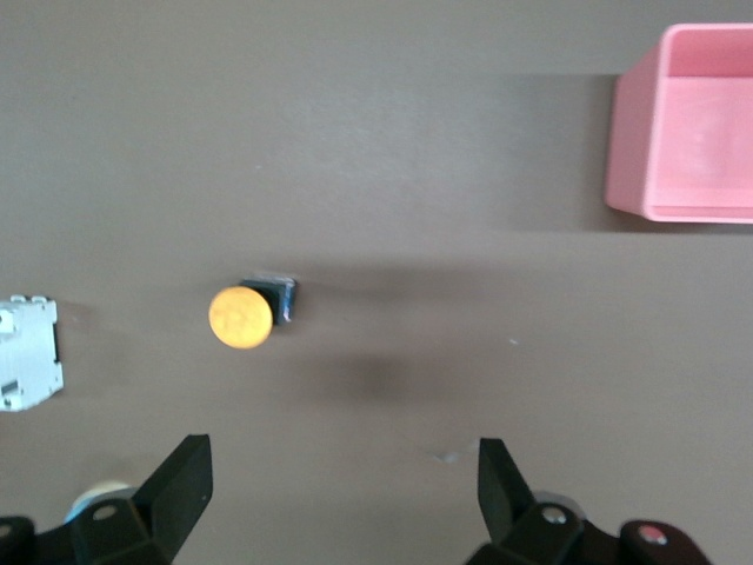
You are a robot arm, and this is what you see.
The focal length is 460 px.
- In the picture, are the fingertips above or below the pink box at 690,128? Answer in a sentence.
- In the picture, the fingertips are below the pink box at 690,128.
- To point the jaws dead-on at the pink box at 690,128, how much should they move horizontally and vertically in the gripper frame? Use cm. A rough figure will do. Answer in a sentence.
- The alignment correction needed for the pink box at 690,128 in the gripper's frame is 24 centimetres to the right and 15 centimetres up.
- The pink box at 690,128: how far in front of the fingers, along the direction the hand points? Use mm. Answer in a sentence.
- The remaining forward travel before the fingers are even with the pink box at 690,128 is 178 millimetres.
